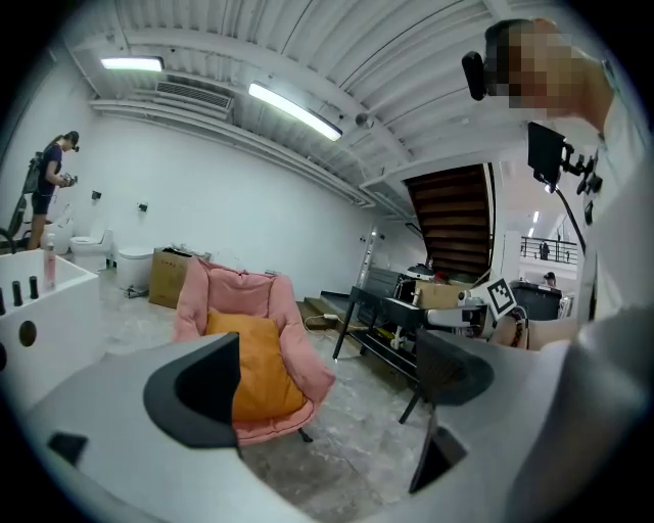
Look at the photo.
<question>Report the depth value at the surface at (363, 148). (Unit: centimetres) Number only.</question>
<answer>207.5</answer>
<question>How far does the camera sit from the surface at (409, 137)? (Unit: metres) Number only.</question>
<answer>1.582</answer>
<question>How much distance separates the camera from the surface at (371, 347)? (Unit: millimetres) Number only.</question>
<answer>1334</answer>
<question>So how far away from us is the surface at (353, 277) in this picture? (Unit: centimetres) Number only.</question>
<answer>370.4</answer>
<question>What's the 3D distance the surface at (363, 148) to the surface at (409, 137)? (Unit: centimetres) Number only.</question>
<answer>72.8</answer>
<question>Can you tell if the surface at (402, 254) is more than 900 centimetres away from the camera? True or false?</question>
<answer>False</answer>
